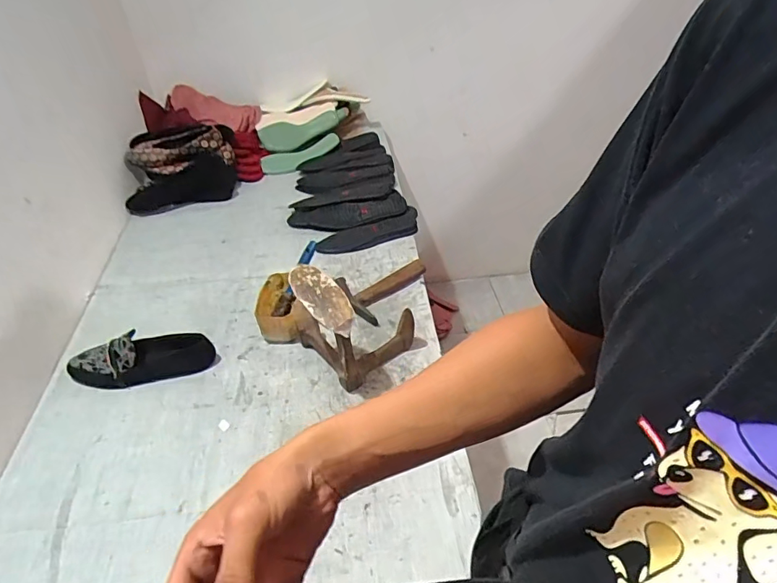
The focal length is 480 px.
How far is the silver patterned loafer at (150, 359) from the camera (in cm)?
83.5
